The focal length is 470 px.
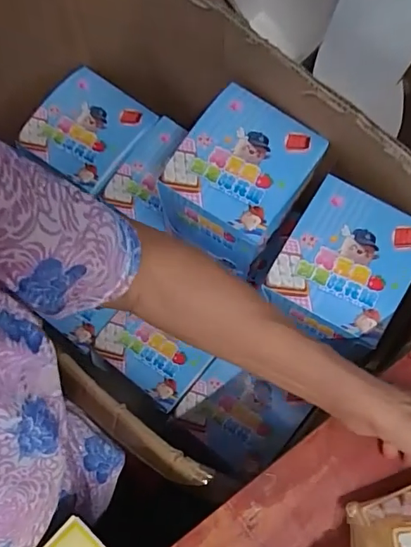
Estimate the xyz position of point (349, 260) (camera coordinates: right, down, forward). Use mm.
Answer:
(164, -7, 538)

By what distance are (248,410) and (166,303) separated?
1.030 ft

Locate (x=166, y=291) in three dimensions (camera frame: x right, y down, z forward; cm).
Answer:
(-2.7, 1.8, 34.9)

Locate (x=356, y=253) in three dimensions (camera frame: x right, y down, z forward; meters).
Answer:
(0.174, -0.015, 0.544)

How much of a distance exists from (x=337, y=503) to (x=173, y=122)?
613 mm

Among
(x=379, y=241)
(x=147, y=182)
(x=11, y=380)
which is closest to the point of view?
(x=11, y=380)

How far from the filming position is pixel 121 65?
30.88 inches

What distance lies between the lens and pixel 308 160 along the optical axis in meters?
0.592

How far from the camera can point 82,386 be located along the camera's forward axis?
1.497 ft

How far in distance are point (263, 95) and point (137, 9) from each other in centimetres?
19.7

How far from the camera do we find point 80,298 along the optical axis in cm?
32.9

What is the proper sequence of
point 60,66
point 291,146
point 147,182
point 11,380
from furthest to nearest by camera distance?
point 60,66 → point 147,182 → point 291,146 → point 11,380

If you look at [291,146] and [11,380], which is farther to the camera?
[291,146]

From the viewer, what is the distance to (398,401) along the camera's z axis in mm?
296

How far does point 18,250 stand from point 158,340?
403mm

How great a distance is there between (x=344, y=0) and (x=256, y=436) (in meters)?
0.737

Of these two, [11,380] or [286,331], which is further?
[286,331]

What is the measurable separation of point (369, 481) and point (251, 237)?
1.002 feet

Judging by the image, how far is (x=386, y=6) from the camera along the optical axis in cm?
86.8

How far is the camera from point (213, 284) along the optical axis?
345mm

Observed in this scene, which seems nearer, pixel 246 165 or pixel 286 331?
pixel 286 331

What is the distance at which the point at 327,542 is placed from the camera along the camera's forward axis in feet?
1.169

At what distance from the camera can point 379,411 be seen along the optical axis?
292mm
